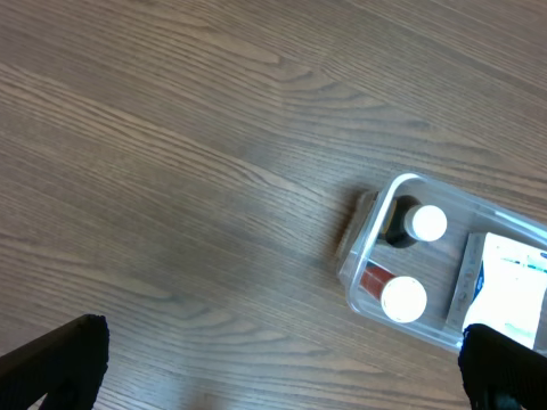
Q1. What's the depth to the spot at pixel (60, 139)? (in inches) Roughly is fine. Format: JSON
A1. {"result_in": 15}

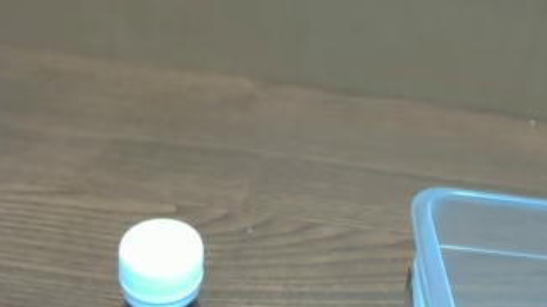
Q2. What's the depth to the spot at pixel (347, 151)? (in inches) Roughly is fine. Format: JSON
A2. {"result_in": 20}

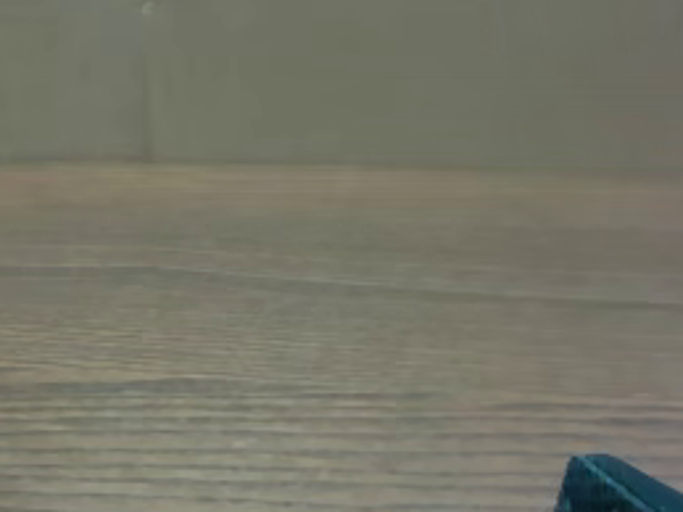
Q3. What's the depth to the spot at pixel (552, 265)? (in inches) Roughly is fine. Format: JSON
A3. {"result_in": 21}

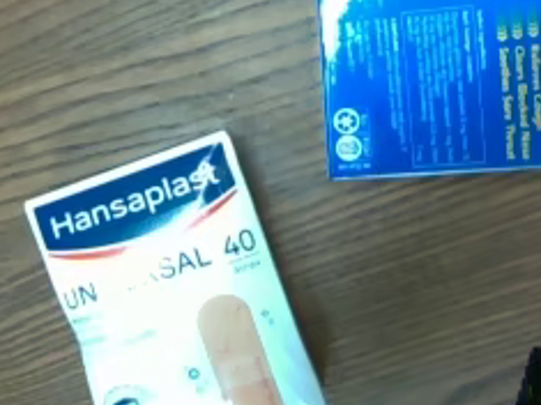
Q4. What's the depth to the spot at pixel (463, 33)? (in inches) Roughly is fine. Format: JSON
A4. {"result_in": 10}

